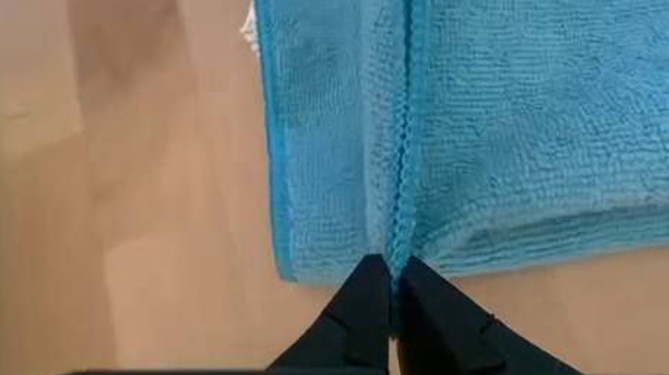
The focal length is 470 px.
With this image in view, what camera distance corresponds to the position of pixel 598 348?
129mm

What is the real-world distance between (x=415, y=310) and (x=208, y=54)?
0.137 metres

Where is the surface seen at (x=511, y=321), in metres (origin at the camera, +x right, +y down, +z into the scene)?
(0.052, 0.039, 0.135)

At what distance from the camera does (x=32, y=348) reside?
0.530 feet

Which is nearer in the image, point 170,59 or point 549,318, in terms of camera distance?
point 549,318

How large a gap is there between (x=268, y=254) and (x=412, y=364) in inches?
3.11

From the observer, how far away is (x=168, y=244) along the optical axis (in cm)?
16.2

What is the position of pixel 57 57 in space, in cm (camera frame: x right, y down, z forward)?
(-11.1, -5.2, 19.3)

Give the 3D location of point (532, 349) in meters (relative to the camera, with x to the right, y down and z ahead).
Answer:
(0.027, 0.022, 0.062)

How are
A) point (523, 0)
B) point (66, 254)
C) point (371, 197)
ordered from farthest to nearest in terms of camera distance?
1. point (66, 254)
2. point (523, 0)
3. point (371, 197)

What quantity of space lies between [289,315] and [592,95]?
0.364 feet

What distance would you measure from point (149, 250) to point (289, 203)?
57 mm

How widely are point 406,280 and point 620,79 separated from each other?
3.81 inches

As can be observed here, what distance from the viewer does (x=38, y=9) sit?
20.2 centimetres

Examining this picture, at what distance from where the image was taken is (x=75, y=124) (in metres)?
0.183

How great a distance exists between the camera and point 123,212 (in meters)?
0.169

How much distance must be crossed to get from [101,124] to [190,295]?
7.6cm

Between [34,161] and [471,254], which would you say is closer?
[471,254]

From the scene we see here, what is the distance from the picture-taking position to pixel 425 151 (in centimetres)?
12.8

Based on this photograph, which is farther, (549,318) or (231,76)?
(231,76)

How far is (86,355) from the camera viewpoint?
157 mm

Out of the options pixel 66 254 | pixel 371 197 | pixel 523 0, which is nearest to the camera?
pixel 371 197

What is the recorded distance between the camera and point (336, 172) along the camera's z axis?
14.1 centimetres
